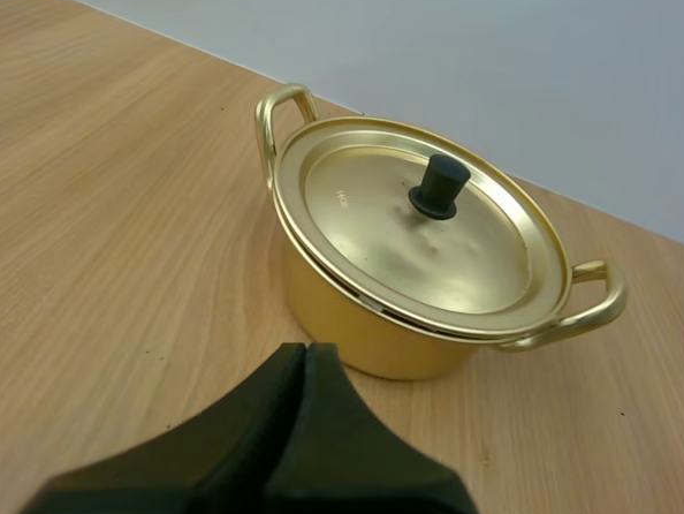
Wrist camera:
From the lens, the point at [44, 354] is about 7.7 inches away.
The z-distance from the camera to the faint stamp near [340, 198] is 8.8 inches.
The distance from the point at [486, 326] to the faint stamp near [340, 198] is 3.6 inches.
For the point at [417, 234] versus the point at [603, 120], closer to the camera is the point at [417, 234].
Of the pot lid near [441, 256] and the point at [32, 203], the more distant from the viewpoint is the point at [32, 203].
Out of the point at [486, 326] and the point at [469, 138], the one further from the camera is the point at [469, 138].
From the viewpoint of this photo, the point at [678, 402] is 11.9 inches away.
